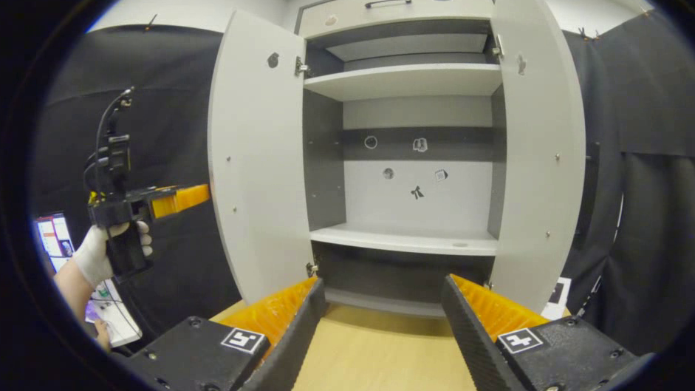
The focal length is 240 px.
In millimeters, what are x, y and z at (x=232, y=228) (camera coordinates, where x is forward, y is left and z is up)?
(383, 206, -66)

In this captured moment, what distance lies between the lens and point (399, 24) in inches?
16.77

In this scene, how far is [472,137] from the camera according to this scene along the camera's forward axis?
710 mm

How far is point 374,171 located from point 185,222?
3.260 ft

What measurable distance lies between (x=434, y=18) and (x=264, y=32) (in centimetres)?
38.5

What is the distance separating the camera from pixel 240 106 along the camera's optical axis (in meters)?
0.37

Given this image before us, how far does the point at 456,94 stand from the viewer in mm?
652

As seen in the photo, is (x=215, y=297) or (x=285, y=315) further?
(x=215, y=297)

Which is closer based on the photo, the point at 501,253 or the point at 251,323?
the point at 251,323

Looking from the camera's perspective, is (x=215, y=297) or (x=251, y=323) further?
(x=215, y=297)

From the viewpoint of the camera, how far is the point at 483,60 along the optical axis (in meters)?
0.58

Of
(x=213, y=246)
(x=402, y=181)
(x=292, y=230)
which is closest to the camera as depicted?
(x=292, y=230)

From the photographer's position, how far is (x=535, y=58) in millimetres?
183

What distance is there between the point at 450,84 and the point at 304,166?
468 millimetres

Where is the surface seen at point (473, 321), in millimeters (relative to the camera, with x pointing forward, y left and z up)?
(84, -56, -67)

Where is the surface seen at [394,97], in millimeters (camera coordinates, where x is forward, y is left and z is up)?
(776, -158, 402)

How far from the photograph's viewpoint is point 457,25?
1.288ft

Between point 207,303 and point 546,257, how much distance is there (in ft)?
4.95

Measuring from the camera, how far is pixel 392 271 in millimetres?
796

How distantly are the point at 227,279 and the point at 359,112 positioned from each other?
1.11m

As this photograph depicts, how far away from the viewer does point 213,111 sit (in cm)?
31.6

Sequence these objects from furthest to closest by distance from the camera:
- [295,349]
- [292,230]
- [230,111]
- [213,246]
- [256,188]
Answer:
[213,246]
[292,230]
[256,188]
[230,111]
[295,349]

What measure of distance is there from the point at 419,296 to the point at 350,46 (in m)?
0.90
